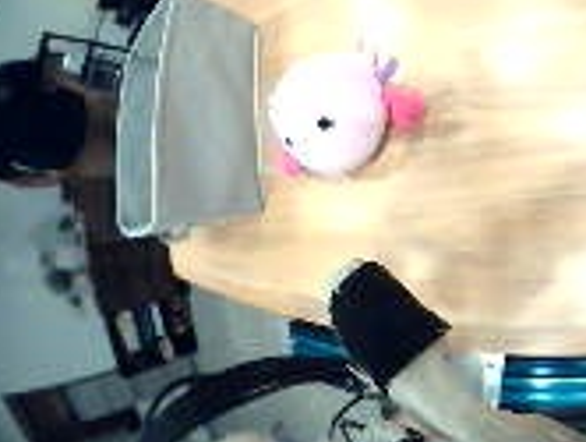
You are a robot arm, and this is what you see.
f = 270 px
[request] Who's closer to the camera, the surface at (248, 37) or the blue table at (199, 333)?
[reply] This photo doesn't show any blue table.
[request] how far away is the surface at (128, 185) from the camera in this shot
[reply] Looks like 46.0 centimeters.
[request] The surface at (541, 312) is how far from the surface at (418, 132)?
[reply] I'd say 21.5 centimeters.
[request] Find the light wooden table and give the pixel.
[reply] (580, 90)
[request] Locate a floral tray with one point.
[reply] There isn't a floral tray in this view.
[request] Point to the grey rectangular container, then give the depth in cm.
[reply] (181, 107), 31.2 centimeters
